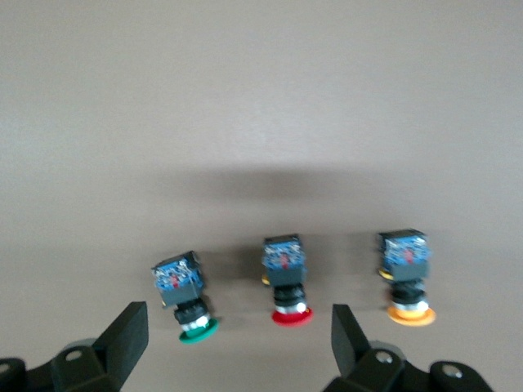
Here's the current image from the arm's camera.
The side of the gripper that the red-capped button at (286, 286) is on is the right.
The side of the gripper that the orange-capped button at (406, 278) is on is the right.
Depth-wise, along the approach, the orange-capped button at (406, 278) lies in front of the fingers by eleven centimetres.
